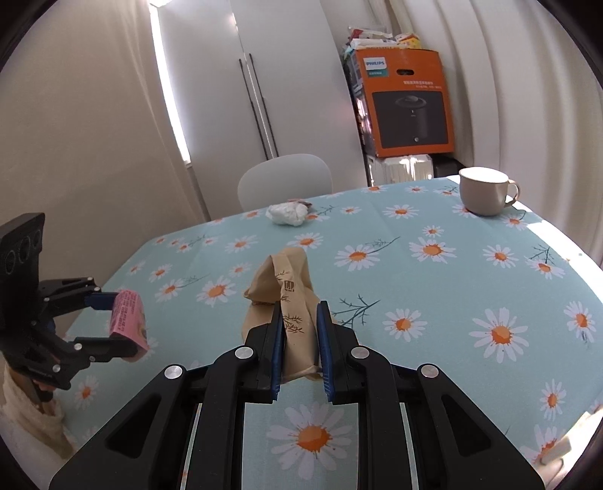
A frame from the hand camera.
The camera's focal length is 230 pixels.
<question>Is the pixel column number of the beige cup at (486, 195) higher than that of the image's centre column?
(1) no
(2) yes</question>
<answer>(2)</answer>
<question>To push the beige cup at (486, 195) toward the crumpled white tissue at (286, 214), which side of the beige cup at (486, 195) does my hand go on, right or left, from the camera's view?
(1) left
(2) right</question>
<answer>(2)</answer>
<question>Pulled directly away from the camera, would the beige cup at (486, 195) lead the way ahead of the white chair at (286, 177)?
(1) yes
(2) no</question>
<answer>(2)</answer>
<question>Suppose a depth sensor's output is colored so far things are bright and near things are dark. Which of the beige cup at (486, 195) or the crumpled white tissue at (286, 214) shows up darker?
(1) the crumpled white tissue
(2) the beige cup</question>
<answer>(2)</answer>
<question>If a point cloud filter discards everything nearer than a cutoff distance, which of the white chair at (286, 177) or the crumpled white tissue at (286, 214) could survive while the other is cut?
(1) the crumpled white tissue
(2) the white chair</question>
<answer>(2)</answer>
